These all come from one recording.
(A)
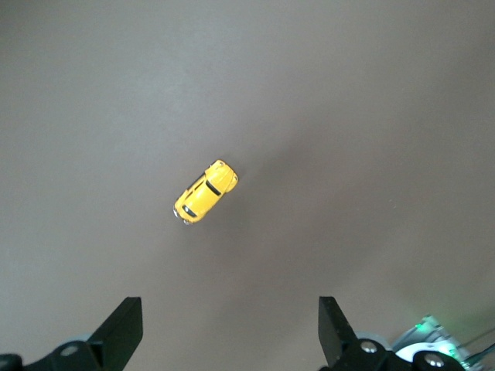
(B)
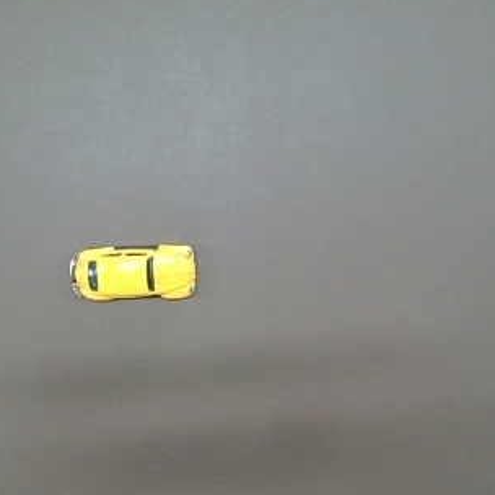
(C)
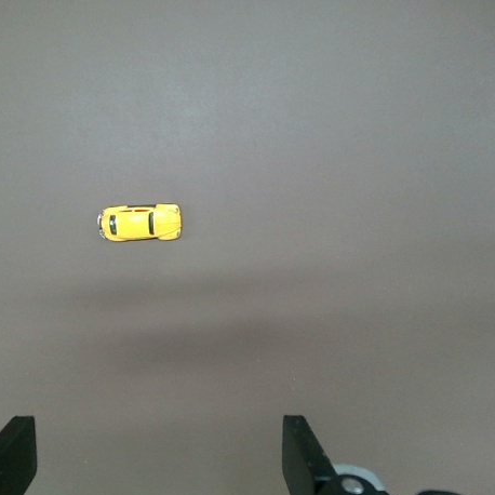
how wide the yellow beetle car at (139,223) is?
42 millimeters

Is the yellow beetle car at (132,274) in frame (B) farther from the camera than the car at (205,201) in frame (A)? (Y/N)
Y

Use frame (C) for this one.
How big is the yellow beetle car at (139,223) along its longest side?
109 millimeters

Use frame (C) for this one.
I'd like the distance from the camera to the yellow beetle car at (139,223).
542 millimeters

